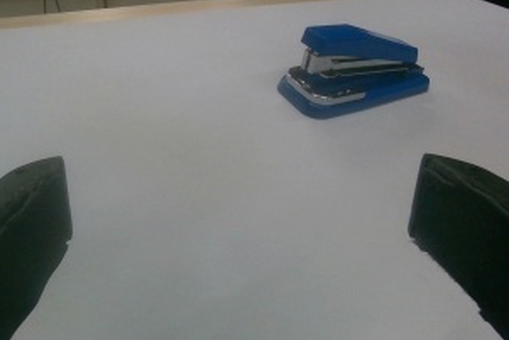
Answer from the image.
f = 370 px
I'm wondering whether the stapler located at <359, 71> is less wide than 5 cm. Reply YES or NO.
NO
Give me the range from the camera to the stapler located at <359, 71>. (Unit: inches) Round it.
11 in
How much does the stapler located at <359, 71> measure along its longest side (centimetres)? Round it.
11 cm
